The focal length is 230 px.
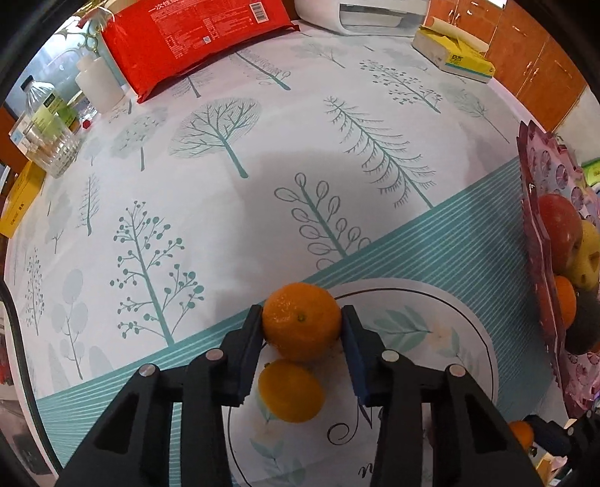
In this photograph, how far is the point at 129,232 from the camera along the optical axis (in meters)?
0.155

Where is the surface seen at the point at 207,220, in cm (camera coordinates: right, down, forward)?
(-6.5, -2.4, 15.4)

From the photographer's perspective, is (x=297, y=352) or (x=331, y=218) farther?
(x=331, y=218)

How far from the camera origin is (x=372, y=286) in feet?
0.446

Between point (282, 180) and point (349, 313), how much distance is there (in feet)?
0.344

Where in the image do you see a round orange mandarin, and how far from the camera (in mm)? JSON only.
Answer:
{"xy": [302, 320], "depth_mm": 100}

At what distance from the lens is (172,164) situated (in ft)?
0.569

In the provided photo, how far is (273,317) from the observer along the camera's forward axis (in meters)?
0.104

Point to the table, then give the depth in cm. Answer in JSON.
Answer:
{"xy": [225, 210], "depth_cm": 15.5}

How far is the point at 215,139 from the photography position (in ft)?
0.588

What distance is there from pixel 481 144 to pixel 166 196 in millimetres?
322

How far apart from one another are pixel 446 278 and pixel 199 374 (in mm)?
153

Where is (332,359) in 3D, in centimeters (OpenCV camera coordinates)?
(1.9, 6.2, 12.3)

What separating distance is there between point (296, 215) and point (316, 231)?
1.8cm

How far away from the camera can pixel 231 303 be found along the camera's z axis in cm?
13.6

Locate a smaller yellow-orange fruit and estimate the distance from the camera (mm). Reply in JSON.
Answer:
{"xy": [291, 390], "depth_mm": 96}

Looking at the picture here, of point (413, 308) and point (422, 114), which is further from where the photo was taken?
point (422, 114)

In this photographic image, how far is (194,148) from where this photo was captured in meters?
0.177

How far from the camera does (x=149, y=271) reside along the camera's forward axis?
14.4 cm

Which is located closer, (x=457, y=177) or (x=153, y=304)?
(x=153, y=304)
